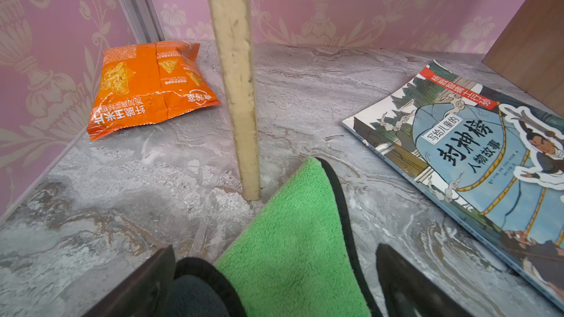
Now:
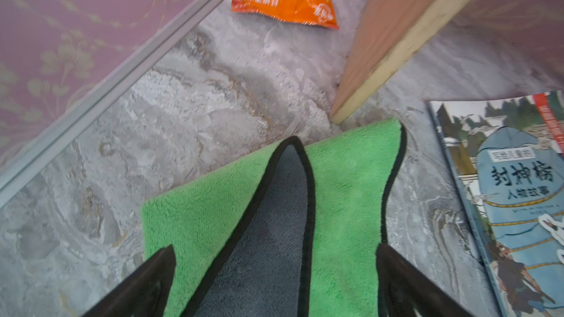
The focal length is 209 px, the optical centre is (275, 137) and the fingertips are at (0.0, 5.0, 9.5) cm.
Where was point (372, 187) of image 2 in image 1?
[331, 258]
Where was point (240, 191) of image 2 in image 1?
out of view
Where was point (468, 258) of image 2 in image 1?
[497, 277]
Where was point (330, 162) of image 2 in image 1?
[260, 260]
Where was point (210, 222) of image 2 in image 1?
out of view
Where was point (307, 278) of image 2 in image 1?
out of view
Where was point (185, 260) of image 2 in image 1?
out of view
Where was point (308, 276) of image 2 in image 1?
out of view
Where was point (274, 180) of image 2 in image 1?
out of view
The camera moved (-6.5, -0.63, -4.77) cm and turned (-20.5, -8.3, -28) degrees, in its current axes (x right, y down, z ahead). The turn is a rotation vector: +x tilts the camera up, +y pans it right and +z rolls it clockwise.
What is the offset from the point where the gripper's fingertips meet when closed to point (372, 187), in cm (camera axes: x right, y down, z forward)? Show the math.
In image 1: (331, 258)
Lens distortion: small
With the camera's turn undone = (331, 258) rotated by (20.5, 8.3, 28) degrees = (313, 193)
Shift in x = 313 − 372 = -59 px
Pixels from centre = 313 − 275 = 38 px
Depth = (focal length × move right − pixels from centre × move ahead) ÷ shift = (209 × (-6.5) − 38 × (-4.77)) ÷ (-59) = (-1358.5 − (-181.26)) ÷ (-59) = -1177.24 ÷ (-59) = 20.0 cm
Right of the camera ≈ 9.3 cm
Down from the camera ≈ 4.4 cm
Offset = (right, down, depth) − fingertips = (9.3, 4.4, 20.0) − (0.0, 5.0, 9.5) = (9.3, -0.6, 10.5) cm
Between the fingers? no
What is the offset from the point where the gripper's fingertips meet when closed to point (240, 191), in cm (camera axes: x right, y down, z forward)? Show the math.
In image 1: out of view, so can't triangulate
Depth ≈ 16.1 cm
Right of the camera ≈ -2.7 cm
Down from the camera ≈ 3.9 cm
Offset = (right, down, depth) − fingertips = (-2.7, 3.9, 16.1) − (0.0, 5.0, 9.5) = (-2.7, -1.1, 6.6) cm
Between the fingers? no
